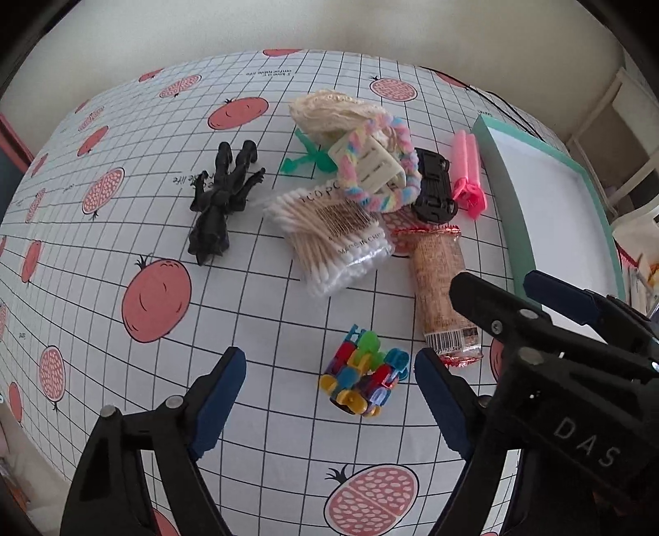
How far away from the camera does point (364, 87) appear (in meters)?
0.243

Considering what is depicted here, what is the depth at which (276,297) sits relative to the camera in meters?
0.163

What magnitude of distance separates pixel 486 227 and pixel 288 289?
174 mm

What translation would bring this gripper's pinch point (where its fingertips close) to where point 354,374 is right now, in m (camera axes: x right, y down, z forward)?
(0.013, 0.010, -0.012)

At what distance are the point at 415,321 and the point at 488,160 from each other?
18.4 centimetres

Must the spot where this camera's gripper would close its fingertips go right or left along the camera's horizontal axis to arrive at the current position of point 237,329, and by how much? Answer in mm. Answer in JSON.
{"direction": "left", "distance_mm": 59}

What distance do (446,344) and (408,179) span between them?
0.101 m

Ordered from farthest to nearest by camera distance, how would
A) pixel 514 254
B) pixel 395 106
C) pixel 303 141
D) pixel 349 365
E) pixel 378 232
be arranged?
pixel 395 106
pixel 303 141
pixel 514 254
pixel 378 232
pixel 349 365

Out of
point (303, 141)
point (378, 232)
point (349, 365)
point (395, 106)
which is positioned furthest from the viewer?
point (395, 106)

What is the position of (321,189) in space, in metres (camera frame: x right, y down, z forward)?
(-0.004, -0.063, 0.160)

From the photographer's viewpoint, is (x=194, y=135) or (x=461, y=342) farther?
(x=194, y=135)

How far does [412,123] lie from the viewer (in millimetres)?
224

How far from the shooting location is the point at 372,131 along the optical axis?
0.441ft

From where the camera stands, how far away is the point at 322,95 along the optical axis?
167mm

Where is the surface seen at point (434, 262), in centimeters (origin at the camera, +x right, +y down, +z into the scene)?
(6.7, -1.3, 14.9)

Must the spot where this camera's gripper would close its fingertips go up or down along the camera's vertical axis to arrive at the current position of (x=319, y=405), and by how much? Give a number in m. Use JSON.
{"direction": "down", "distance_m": 0.040}

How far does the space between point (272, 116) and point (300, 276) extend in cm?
18.1

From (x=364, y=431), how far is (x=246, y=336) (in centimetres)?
9.7

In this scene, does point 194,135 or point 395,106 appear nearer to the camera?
point 194,135

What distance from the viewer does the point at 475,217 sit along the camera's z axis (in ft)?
0.602

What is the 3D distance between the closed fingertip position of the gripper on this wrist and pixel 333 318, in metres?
0.033

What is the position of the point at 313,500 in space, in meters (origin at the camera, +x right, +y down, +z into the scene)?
(-0.010, 0.143, 0.122)

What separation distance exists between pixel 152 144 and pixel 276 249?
0.221 m

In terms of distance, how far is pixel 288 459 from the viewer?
0.132 meters

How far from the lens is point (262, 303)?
0.161 meters

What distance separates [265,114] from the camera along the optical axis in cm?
21.9
